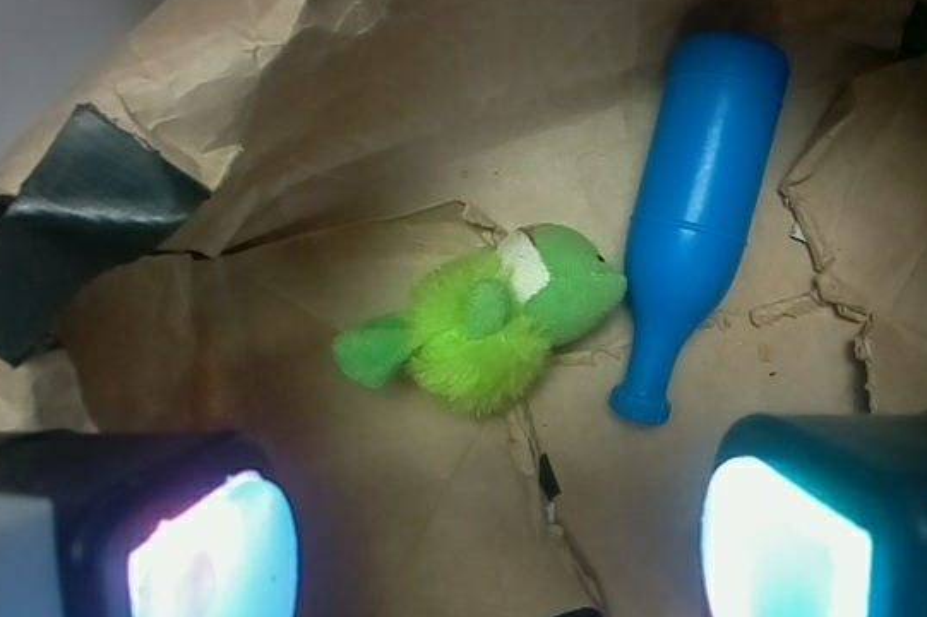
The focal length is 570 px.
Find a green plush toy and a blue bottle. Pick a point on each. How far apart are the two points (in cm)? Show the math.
Green plush toy: at (480, 326), depth: about 14.5 cm
Blue bottle: at (727, 77), depth: about 15.3 cm
Gap in the image plane: about 9.6 cm
Depth gap = 15.3 - 14.5 = 0.8 cm
Total distance = sqrt(gap in the image plane^2 + depth gap^2) = sqrt(9.6^2 + 0.8^2) = 9.6 cm
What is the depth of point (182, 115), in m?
0.09
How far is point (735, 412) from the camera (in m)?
0.18
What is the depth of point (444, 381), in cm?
14.7
